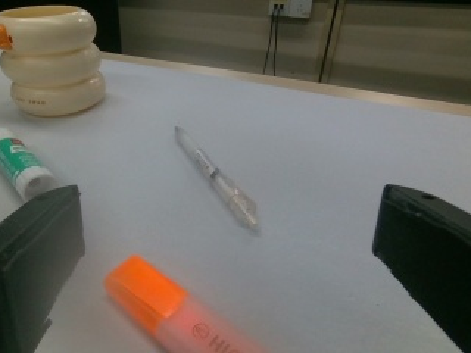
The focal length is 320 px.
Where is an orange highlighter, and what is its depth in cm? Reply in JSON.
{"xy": [187, 328], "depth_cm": 13.6}
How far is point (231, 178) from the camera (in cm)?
25.1
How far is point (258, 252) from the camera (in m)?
0.19
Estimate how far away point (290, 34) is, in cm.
139.4
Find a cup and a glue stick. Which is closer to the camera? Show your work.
Cup: pixel (43, 36), depth: about 29.4 cm
Glue stick: pixel (30, 177), depth: about 21.3 cm
Depths: 21.3 < 29.4
Closer to the camera: glue stick
